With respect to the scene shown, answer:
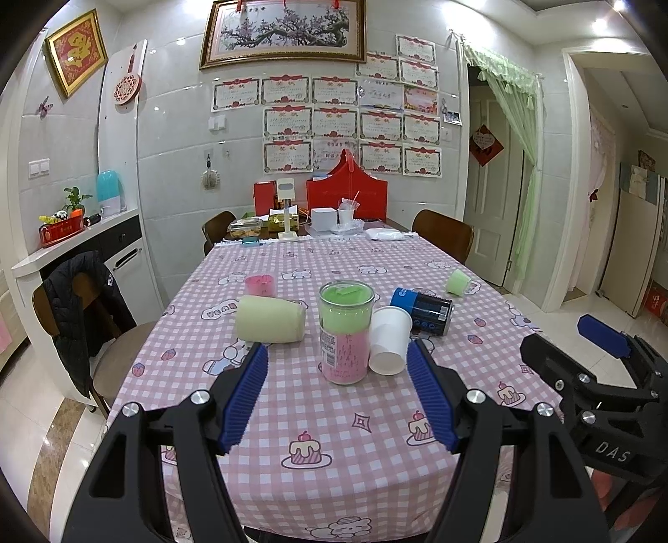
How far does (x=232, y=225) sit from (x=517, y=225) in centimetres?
231.5

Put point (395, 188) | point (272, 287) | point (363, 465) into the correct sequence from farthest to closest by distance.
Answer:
point (395, 188) → point (272, 287) → point (363, 465)

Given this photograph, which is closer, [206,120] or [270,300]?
[270,300]

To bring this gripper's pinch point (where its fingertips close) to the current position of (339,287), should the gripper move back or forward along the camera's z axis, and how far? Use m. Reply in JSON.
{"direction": "forward", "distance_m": 0.197}

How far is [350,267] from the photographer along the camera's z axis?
2.392ft

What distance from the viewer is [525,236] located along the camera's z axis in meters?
1.827

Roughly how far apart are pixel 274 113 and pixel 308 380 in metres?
1.389

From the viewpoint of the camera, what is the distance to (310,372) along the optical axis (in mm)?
362

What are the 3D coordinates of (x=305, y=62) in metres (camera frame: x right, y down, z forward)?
(-0.179, -1.240, 1.070)

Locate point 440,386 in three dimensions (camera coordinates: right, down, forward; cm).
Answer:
(3.8, 3.9, 8.2)

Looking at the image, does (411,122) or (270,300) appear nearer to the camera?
(270,300)

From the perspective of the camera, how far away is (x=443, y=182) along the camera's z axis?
59.78 inches

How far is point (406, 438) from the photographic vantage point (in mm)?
256

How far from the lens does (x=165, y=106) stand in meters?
1.006

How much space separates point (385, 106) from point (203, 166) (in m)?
1.122

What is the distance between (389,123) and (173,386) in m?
1.585

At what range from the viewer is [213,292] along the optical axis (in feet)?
1.902

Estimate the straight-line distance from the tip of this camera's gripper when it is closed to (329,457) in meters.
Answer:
0.194

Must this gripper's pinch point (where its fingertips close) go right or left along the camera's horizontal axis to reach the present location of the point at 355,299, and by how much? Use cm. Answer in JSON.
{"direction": "right", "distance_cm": 2.3}

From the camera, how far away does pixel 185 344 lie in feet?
1.306

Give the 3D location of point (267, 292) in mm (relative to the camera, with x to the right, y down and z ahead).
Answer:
(-133, 25, 487)

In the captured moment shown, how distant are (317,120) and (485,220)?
73.31 inches

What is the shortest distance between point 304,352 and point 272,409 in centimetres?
12.3

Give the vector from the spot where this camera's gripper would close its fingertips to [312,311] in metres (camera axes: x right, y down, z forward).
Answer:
(-0.048, 0.030, 0.386)

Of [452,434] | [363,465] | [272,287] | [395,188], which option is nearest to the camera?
[452,434]

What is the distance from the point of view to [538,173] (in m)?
1.564

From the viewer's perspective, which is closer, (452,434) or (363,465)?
(452,434)
